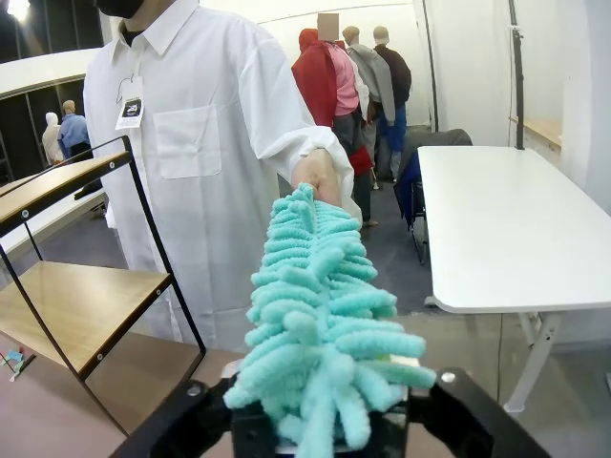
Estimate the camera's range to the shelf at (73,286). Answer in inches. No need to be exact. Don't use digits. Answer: Eighteen inches.
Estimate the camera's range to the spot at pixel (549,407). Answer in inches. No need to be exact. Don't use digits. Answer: Forty-one inches.
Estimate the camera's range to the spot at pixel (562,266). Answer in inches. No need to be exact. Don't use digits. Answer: Twenty-three inches.
